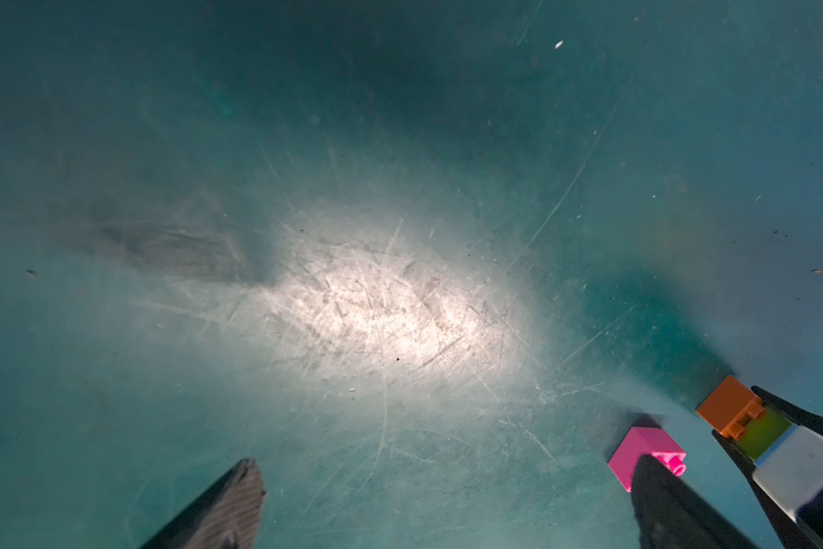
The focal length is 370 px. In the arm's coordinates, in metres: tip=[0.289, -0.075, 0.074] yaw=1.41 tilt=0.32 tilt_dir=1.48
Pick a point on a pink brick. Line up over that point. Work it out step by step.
Pink brick: at (645, 439)
Where the gripper would land: (402, 312)
Offset right in the picture ≈ 0.145 m
Offset up in the picture ≈ -0.116 m
Picture right, in the arm's axes = (cos(yaw), sin(yaw)) = (cos(1.41), sin(1.41)) = (0.160, 0.987)
Picture up, in the arm's axes = (-sin(yaw), cos(yaw)) = (-0.987, 0.160)
Move = offset right × picture right + offset up × picture up = 0.145 × (0.160, 0.987) + (-0.116) × (-0.987, 0.160) = (0.138, 0.125) m
Target = tip + move = (0.289, -0.075) + (0.138, 0.125) = (0.427, 0.050) m
Length of the move = √(0.138² + 0.125²) = 0.186 m
Already lined up (within 0.02 m)? 0.186 ≥ 0.02, so no
